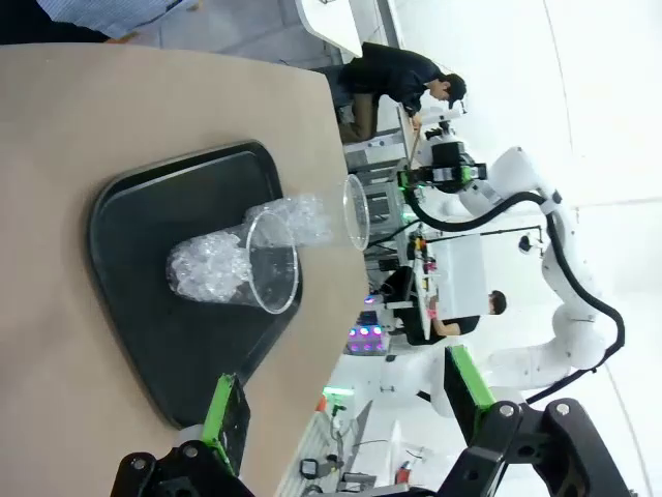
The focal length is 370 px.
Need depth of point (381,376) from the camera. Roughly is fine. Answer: 0.9 m
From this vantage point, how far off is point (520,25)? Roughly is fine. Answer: 2.8 m
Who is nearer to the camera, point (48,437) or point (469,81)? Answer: point (48,437)
